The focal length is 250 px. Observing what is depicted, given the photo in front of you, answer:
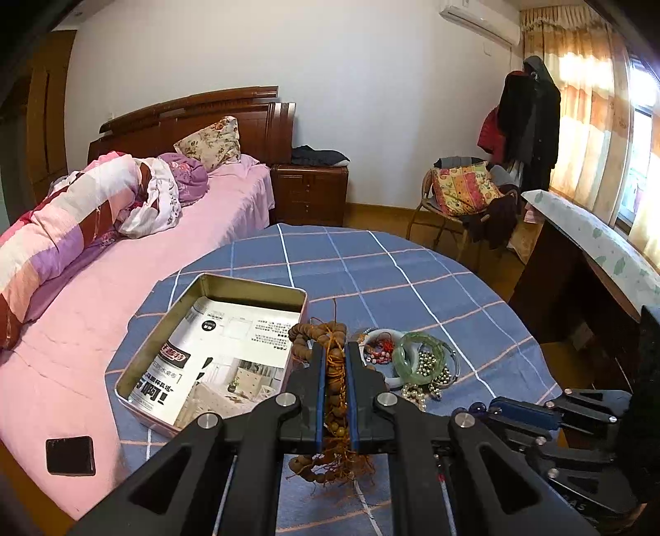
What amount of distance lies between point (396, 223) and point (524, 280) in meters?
1.220

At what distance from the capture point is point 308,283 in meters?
0.378

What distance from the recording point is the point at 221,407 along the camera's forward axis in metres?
0.206

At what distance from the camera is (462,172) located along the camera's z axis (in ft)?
4.428

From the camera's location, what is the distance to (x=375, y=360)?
278mm

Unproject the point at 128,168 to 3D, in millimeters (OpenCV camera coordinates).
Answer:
(-800, -456, 676)

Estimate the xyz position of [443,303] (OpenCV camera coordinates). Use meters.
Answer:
(0.171, 0.029, 0.366)

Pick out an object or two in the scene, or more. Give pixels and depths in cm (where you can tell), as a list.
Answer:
- tin [215,351]: 25.9 cm
- wooden bead string [330,396]

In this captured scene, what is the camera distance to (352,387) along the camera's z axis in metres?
0.087

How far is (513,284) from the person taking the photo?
154.5cm

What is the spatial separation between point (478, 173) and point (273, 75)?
1.638 m

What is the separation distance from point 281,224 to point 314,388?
473 mm

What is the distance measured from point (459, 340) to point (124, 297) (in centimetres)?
73.0

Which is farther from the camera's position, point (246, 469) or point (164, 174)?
point (164, 174)

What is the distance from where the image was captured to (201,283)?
30.5 centimetres

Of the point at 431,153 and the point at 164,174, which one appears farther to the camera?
the point at 431,153

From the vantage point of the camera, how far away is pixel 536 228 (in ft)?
5.310

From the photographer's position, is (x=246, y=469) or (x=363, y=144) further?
(x=363, y=144)
